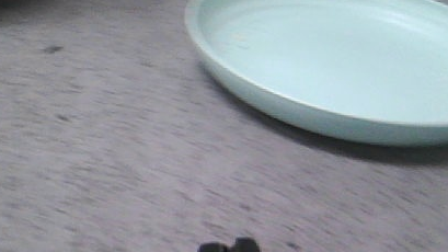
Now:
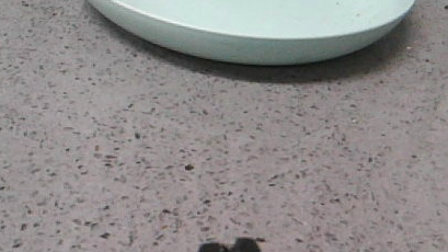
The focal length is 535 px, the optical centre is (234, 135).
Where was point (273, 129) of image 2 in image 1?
[376, 212]
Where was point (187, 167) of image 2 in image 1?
[290, 243]
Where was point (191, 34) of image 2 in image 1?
[303, 110]
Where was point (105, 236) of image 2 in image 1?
out of view
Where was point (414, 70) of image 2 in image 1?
out of view
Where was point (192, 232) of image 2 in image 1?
out of view
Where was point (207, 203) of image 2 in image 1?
out of view
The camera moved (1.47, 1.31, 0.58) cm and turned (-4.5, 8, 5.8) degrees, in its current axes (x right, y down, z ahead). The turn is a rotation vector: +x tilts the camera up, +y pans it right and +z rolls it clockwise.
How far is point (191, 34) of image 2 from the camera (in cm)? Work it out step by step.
In image 1: (303, 110)
Lens distortion: small
With the camera's turn undone = (303, 110) rotated by (4.5, -8, -5.8) degrees = (223, 65)
Disparity in x = 223 - 191 = 32 px
Pixels from centre = 223 - 234 = -11 px
Depth = (focal length * move right - pixels from centre * move ahead) / disparity = (535 * 1.47 - (-11) * 0.58) / 32 = (786.45 - (-6.38)) / 32 = 792.83 / 32 = 24.8 cm
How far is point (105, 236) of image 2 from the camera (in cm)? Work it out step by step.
In image 1: out of view, so can't triangulate
Depth by eye ≈ 17.3 cm
